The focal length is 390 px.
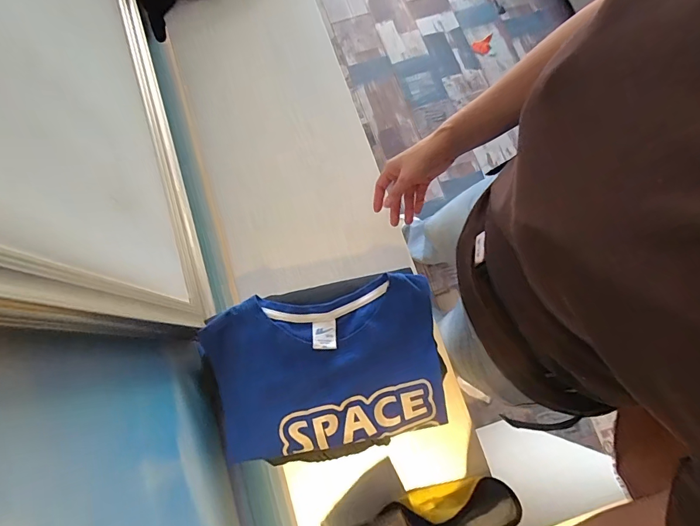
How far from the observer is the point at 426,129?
4.817 ft

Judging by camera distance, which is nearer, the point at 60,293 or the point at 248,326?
the point at 60,293

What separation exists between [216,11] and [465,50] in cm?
105.8

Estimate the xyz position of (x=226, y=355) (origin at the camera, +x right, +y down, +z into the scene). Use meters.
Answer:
(-0.141, 0.106, 0.451)

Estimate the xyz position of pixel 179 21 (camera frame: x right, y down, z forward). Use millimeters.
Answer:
(-341, -480, 789)

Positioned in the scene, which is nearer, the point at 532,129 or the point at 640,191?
the point at 640,191

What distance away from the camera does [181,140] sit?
1086 mm

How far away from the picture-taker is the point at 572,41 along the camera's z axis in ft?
0.836

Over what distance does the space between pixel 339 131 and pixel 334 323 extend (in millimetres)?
1151

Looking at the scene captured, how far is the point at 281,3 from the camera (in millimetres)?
919

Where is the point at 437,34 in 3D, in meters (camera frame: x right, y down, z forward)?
(0.342, -0.894, 1.549)

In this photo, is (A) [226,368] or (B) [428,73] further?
(B) [428,73]

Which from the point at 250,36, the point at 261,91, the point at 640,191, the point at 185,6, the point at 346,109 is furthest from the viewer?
the point at 346,109

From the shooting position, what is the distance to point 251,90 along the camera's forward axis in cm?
110.2

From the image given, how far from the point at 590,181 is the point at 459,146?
0.306 metres

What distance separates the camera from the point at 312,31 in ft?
3.546

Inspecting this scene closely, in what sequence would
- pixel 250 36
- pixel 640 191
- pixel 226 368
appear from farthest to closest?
pixel 250 36, pixel 226 368, pixel 640 191

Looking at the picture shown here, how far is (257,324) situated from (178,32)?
690 millimetres

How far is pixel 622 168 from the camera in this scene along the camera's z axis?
0.705ft

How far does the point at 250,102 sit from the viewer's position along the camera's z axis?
3.731 ft

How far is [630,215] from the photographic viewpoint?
0.208m

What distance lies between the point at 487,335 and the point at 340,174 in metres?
1.245

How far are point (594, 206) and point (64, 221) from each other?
0.382m
